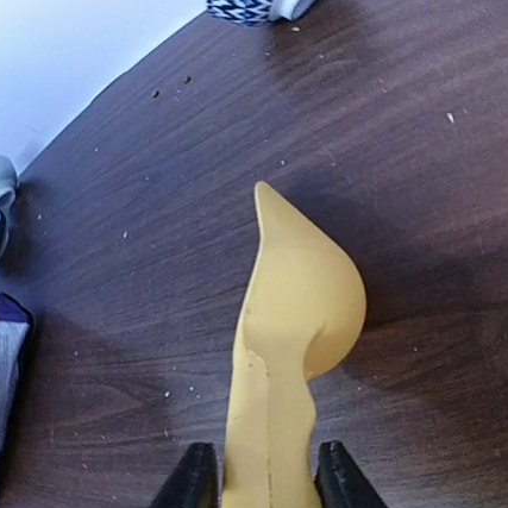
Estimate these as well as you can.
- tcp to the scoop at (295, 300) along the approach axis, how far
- 1.9 in
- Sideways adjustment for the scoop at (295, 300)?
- 0.4 in right
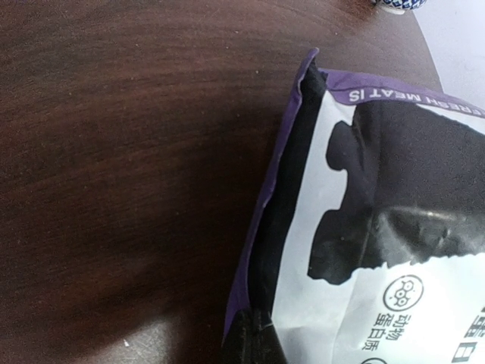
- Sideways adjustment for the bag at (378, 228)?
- 1.7 in right
